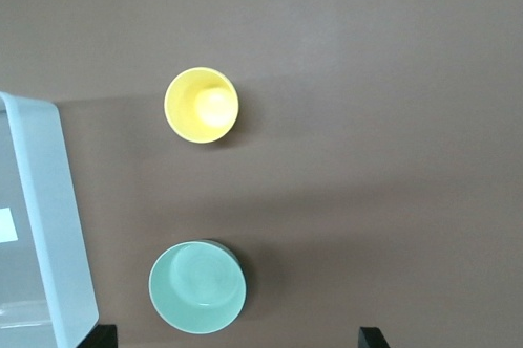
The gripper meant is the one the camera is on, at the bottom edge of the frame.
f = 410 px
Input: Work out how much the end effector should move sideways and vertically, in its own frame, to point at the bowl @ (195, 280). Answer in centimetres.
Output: Left 8.2 cm, then down 10.3 cm
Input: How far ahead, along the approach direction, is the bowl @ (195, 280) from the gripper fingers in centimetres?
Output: About 36.4 cm
